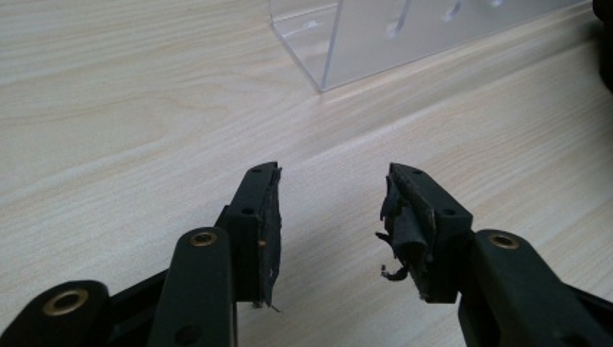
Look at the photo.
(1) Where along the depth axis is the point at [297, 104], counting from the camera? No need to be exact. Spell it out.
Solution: seventeen centimetres
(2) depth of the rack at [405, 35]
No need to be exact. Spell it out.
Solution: sixteen centimetres
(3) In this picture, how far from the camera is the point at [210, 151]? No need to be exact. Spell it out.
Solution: fifteen centimetres
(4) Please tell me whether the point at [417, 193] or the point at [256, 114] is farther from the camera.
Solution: the point at [256, 114]
